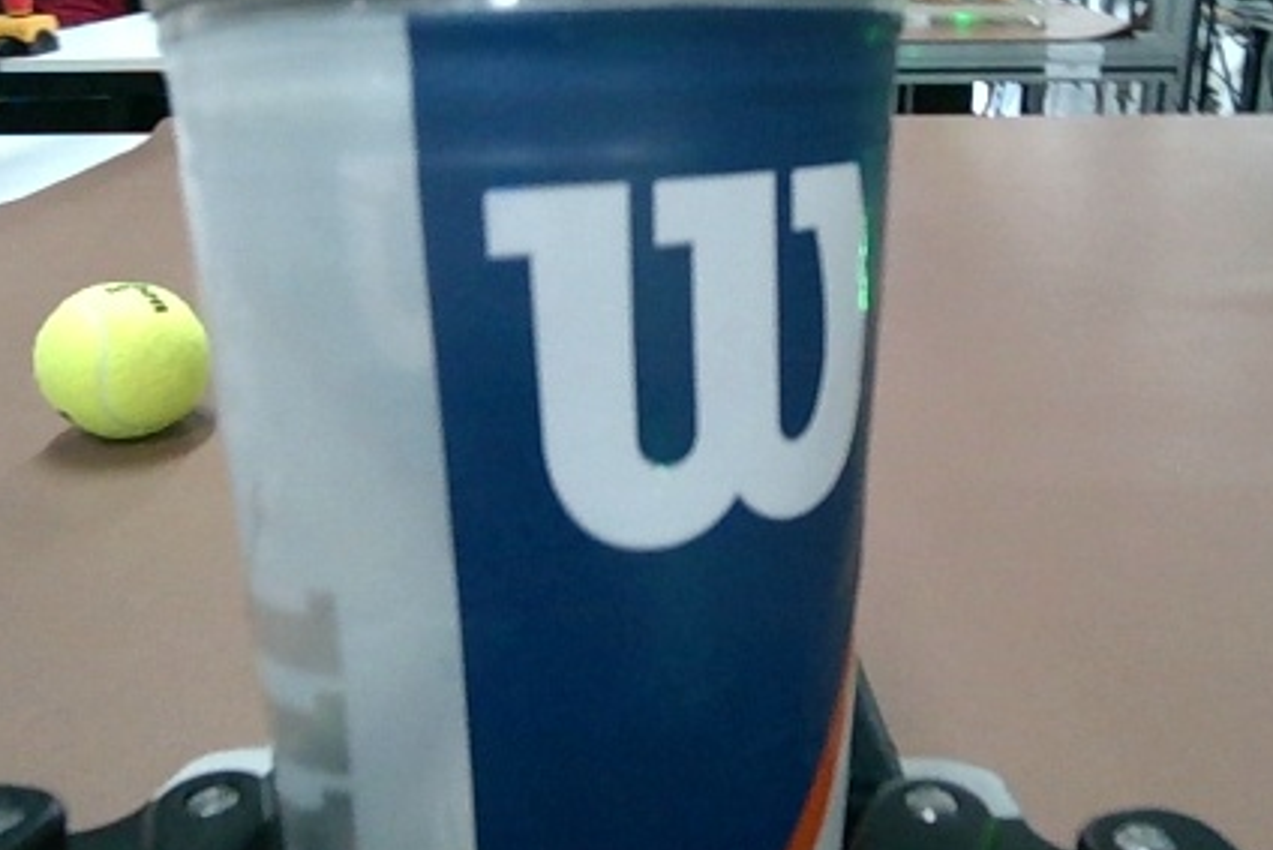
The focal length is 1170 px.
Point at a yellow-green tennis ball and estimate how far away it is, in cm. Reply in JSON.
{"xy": [121, 355], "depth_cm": 47.1}
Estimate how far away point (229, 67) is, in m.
0.075
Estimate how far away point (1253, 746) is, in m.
0.310
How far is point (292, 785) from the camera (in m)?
0.090
